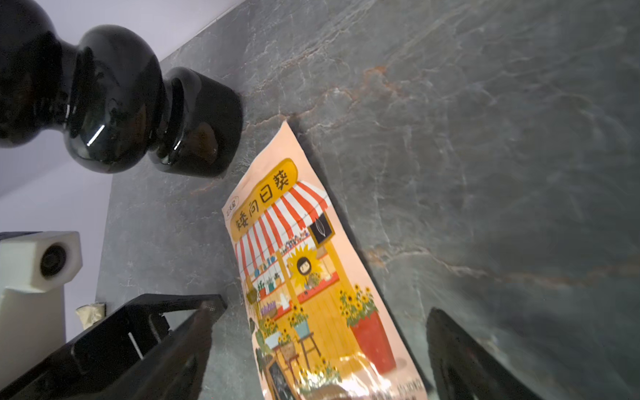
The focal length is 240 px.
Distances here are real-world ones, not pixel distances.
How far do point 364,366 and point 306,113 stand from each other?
0.493ft

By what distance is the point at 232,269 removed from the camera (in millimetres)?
219

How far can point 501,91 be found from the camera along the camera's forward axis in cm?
10.4

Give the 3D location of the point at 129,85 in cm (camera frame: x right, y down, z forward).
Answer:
(-12.7, -7.1, 15.6)

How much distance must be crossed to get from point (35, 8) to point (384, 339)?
25.4cm

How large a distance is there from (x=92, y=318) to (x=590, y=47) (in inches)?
28.57

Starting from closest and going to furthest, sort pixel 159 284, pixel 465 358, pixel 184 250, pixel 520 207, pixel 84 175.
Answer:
1. pixel 465 358
2. pixel 520 207
3. pixel 184 250
4. pixel 159 284
5. pixel 84 175

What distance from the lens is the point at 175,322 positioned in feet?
0.752

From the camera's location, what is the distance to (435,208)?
118 mm

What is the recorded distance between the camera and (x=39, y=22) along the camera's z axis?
0.129 metres

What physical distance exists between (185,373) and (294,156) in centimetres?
12.7

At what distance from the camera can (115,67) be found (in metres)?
0.152

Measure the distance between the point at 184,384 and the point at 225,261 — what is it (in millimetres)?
146

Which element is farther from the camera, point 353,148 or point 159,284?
point 159,284

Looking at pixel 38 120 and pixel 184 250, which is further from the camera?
pixel 184 250

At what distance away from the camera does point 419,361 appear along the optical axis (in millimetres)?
119

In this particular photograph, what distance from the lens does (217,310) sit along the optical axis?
0.715 feet

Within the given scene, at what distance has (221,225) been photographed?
23.5 centimetres

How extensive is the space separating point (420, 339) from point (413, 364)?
0.44 inches

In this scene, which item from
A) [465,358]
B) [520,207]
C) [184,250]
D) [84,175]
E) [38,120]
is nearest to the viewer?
[465,358]

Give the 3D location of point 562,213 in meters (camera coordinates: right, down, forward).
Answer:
(0.089, 0.004, 0.091)

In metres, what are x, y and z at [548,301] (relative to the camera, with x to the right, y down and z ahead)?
(0.084, 0.035, 0.093)
